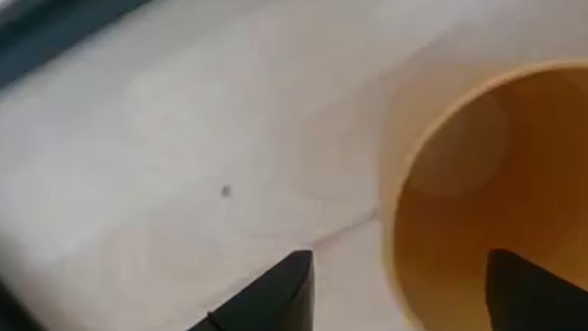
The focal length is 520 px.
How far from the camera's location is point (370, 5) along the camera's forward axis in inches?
7.72

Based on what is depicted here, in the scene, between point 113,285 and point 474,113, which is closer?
point 474,113

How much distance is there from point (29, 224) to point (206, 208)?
0.237ft

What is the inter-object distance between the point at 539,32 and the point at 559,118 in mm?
47

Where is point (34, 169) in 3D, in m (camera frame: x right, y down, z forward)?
(-0.102, 0.002, 0.219)

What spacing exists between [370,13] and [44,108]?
13.0 cm

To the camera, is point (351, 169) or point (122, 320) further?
point (122, 320)

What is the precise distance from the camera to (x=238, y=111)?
20.9 centimetres

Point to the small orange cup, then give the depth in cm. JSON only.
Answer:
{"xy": [555, 214], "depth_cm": 16.6}

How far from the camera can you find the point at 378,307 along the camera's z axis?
22.9 centimetres

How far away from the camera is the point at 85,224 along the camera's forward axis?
0.224 metres

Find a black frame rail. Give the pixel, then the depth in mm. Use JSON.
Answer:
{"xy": [28, 63], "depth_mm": 194}

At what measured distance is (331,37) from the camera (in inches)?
7.87

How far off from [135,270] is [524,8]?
0.192 m

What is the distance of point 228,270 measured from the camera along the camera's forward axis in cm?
22.8

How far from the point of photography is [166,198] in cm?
22.0

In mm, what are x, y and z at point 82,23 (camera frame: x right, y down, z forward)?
(-71, -48, 189)

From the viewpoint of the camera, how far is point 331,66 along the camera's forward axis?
20.3cm
